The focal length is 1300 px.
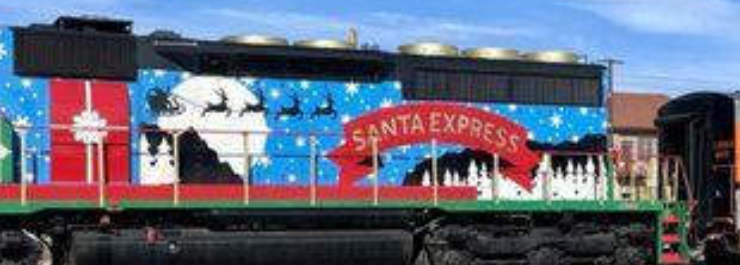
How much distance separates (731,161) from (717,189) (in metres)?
0.60

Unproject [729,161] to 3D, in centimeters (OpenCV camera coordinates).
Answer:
(552, 44, 1968)

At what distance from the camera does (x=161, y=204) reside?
15429mm

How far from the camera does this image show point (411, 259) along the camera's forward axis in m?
16.8

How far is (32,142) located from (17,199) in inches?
38.2

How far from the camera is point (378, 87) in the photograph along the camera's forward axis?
1717cm

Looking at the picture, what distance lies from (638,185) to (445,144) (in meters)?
3.19

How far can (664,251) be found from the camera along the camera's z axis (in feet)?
58.9

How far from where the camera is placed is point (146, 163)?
16.0m

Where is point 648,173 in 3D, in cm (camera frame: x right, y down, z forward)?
(404, 59, 1868)

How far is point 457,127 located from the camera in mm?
17494

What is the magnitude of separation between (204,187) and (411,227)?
2847 mm

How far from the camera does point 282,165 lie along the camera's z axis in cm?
1665

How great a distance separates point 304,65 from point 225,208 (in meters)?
2.26

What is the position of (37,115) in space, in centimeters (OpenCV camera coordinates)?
(-389, -20, 1557)

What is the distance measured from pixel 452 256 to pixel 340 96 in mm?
2550

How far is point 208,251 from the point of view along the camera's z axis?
51.0 feet

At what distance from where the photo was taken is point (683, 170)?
20.1 m
